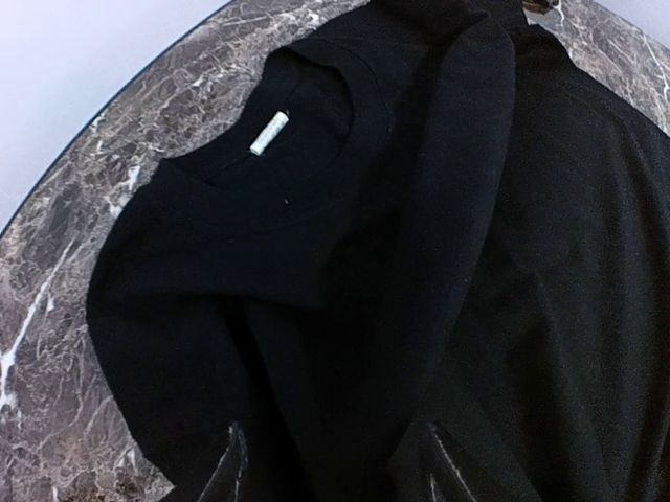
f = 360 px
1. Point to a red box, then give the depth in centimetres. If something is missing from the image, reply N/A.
N/A
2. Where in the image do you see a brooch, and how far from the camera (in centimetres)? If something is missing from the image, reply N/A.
N/A
3. Do you have the clothing in sight? Answer yes or no.
yes
